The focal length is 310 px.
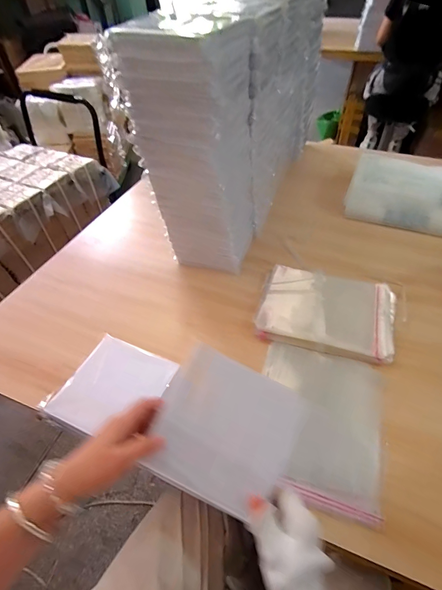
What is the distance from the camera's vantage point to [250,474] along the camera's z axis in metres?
0.377

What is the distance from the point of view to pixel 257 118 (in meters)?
0.622

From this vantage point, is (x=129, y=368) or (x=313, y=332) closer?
(x=129, y=368)

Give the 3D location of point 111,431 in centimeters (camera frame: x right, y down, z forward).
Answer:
(-11.7, 14.7, 32.9)

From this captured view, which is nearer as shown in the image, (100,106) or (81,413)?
(81,413)

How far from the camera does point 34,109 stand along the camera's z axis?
1958 mm

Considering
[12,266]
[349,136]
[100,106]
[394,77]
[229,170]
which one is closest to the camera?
[229,170]

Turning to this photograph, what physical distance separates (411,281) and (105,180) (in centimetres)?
145.1

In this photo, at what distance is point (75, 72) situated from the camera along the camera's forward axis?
7.383 ft

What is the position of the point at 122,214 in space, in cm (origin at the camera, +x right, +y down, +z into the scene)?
(-29.5, -23.7, 96.1)

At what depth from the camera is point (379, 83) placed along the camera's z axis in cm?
173.1

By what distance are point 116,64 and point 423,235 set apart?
2.471 feet

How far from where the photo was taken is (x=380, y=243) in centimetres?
77.1

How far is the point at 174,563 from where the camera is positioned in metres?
0.439

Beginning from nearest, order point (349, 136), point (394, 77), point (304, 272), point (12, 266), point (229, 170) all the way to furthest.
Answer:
point (229, 170)
point (304, 272)
point (12, 266)
point (394, 77)
point (349, 136)

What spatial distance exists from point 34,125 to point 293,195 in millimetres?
1879

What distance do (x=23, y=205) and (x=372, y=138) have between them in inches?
84.66

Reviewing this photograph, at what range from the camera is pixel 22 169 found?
1.509 metres

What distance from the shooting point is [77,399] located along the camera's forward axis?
48.7 centimetres

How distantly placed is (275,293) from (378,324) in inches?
8.34

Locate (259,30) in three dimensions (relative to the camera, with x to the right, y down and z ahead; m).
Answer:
(0.063, -0.420, 0.523)

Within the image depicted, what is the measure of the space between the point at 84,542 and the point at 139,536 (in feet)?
2.678

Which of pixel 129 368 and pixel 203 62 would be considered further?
pixel 129 368
